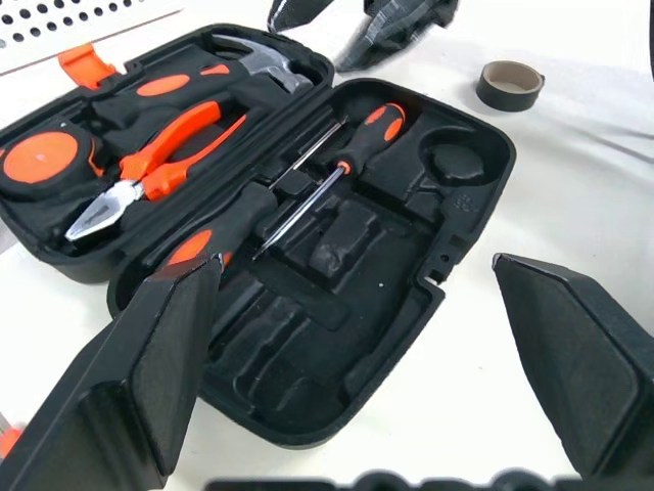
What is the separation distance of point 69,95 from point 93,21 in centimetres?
14.7

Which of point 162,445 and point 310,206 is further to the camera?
point 310,206

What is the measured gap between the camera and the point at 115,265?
0.708 feet

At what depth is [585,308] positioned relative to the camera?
0.07 metres

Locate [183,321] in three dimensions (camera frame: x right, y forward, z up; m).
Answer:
(-0.028, 0.077, -0.015)

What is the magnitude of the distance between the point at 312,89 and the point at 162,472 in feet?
0.91

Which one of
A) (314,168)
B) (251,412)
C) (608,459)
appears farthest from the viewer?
(314,168)

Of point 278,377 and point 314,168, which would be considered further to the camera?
point 314,168

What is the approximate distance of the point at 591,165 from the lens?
294mm

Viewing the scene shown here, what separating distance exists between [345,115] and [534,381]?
0.818 ft

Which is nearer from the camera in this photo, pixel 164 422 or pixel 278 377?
pixel 164 422

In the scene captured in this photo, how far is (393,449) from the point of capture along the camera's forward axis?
0.585 feet

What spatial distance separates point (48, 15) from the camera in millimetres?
345

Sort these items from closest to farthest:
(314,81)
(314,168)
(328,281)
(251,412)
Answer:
(251,412)
(328,281)
(314,168)
(314,81)

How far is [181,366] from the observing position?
7.5 centimetres

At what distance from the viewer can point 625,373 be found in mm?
60

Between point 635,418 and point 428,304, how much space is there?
14.1 centimetres

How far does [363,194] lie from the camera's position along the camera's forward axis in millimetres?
255

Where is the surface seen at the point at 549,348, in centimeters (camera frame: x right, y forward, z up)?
(4.3, 7.9, -2.0)

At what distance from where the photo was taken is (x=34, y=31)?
347 mm

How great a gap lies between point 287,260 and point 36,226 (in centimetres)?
14.3

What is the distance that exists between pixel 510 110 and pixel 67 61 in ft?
1.17

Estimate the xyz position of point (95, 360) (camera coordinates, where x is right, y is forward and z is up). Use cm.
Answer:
(-3.6, 6.1, -1.8)
